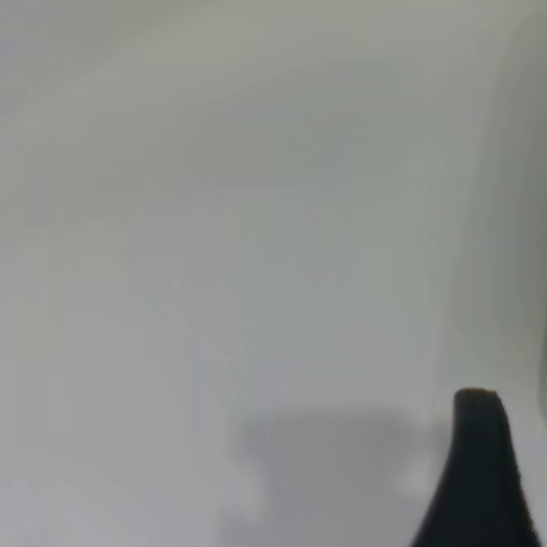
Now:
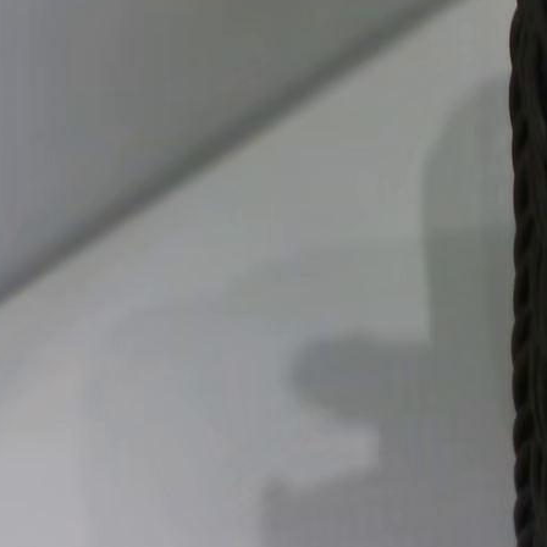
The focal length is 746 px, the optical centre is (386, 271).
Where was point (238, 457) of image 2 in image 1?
[377, 80]
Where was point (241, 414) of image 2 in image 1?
[386, 57]
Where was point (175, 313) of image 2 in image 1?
out of view
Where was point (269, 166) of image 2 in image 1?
out of view
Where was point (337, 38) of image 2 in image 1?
out of view
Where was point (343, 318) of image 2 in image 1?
[468, 22]
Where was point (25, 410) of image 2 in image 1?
[254, 11]
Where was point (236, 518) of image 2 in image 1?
[364, 113]
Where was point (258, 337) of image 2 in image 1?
[411, 16]
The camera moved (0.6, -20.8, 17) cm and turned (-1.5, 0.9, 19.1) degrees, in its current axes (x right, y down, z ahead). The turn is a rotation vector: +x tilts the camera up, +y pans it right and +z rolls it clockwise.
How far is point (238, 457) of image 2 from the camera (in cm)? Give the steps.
In image 1: (377, 80)
Lens distortion: small
Without the rotation = (377, 80) rotated by (1.5, -0.9, -19.1) degrees = (300, 75)
Parallax in y = 75 - 457 = -382 px
Pixels from centre = 75 - 271 = -196 px
Depth = (focal length · move down - pixels from centre · move ahead) / parallax = (746 · (-20.8) - (-196) · 17) / (-382) = (-15516.8 - (-3332)) / (-382) = -12184.8 / (-382) = 31.9 cm
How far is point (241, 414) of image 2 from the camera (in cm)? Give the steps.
In image 1: (386, 57)
Lens distortion: small
Without the rotation = (386, 57) rotated by (1.5, -0.9, -19.1) degrees = (301, 50)
Parallax in y = 50 - 414 = -364 px
Pixels from centre = 50 - 271 = -221 px
Depth = (focal length · move down - pixels from centre · move ahead) / parallax = (746 · (-20.8) - (-221) · 17) / (-364) = (-15516.8 - (-3757)) / (-364) = -11759.8 / (-364) = 32.3 cm
